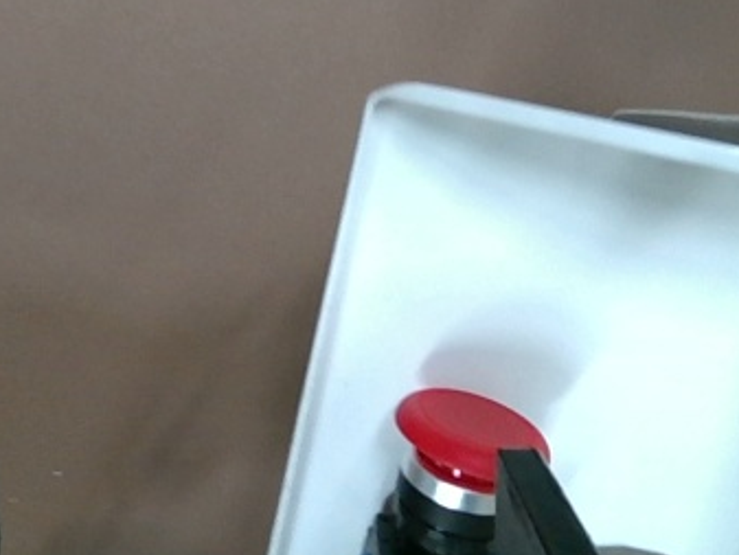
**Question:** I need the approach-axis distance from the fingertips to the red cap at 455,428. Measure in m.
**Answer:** roughly 0.043m

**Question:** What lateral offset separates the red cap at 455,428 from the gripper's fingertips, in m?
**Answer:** right 0.049m

